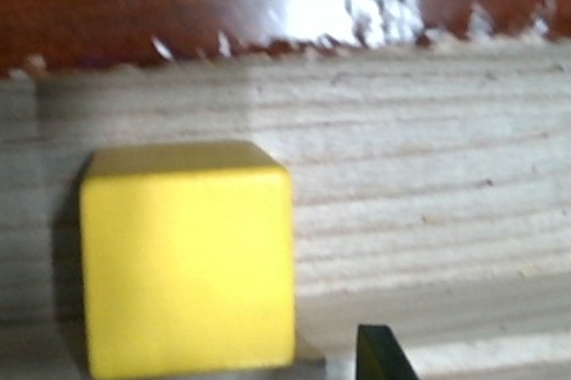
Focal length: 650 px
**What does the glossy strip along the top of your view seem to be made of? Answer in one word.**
Wood

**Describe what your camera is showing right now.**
A yellow cube with rounded edges sits on the left against pale, grained wood. A shiny reddish-brown edge runs across the top, and a dark tip pokes in at the bottom.

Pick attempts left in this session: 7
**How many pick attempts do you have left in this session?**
7 attempts

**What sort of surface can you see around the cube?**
A pale wooden surface

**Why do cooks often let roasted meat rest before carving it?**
Resting helps the meat hold on to its juices when it is cut.

